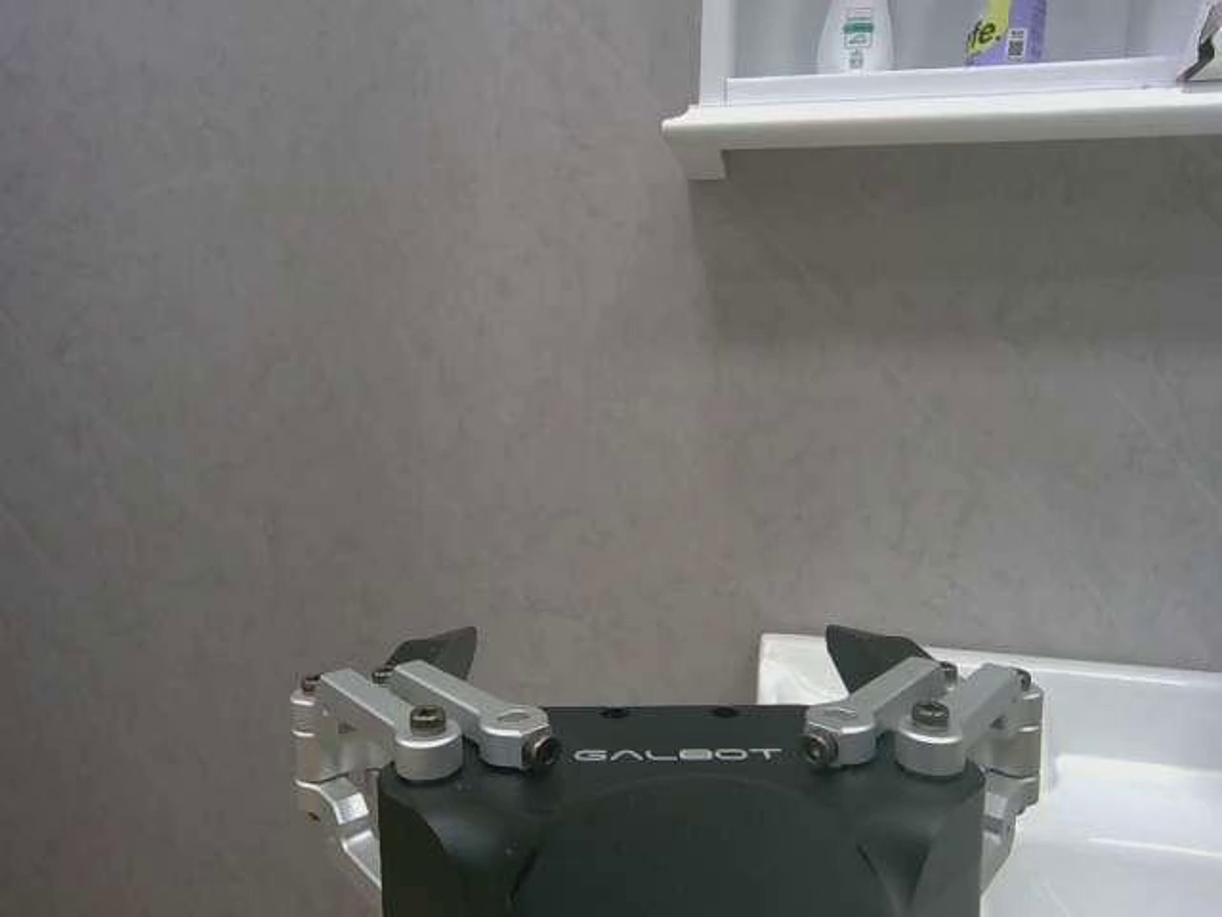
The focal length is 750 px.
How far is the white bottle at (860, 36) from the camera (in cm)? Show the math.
Actual size ≈ 4.4 cm
Opposite edges: (821, 36), (892, 36)
Apparent size = 892 - 821 = 71 px
Depth = focal length × actual size / apparent size = 750 × 4.4 / 71 = 46.5 cm
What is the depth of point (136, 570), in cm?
74.5
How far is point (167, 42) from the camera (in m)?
0.633
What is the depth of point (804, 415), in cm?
58.6
